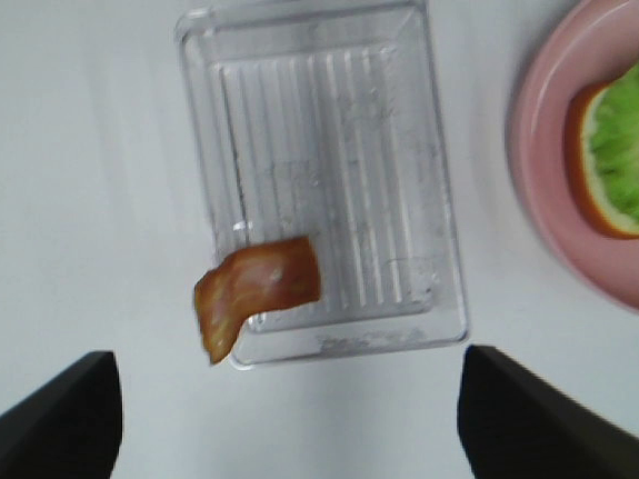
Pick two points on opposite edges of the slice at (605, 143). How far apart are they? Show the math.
Actual span ≈ 8.7 cm
Opposite edges: (605, 83), (605, 233)
Span in pixels = 233 − 83 = 150 px
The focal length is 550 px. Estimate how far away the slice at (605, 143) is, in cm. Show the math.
Distance from the camera = focal length × actual span / span in pixels = 550 × 8.7 / 150 = 31.9 cm
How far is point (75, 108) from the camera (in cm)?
33.6
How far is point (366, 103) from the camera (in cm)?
33.8
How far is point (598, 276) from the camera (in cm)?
33.3
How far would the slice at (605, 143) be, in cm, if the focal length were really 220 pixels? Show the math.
Distance from the camera = focal length × actual span / span in pixels = 220 × 8.7 / 150 = 12.8 cm
